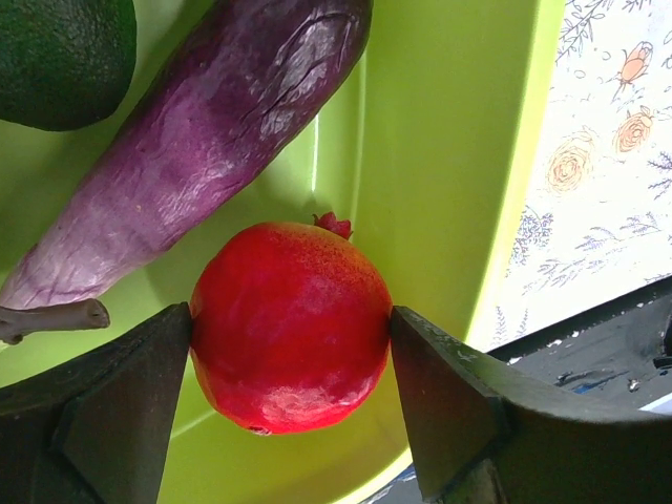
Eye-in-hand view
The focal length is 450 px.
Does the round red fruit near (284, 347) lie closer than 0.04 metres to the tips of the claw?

yes

